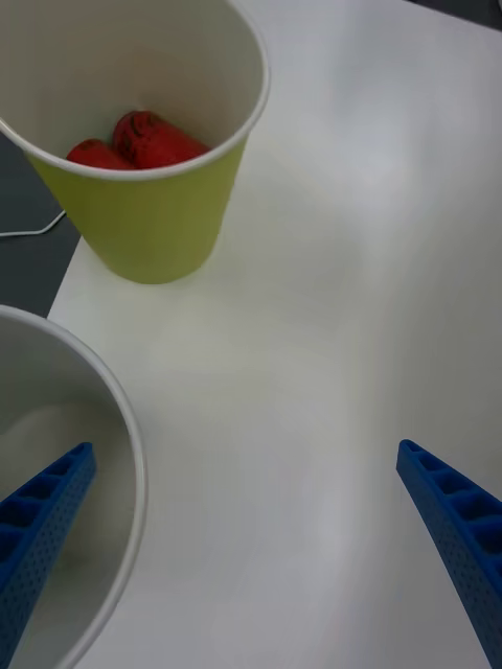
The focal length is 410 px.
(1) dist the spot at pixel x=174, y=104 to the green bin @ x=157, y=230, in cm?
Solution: 16.2 centimetres
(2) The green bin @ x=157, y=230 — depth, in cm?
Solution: 34.3 centimetres
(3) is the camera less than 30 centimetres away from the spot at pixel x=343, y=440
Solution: nope
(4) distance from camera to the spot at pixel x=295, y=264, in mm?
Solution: 535 millimetres
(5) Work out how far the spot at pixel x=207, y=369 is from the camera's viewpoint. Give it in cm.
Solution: 47.1 centimetres
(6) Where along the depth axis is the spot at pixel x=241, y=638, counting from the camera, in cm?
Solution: 39.1 centimetres
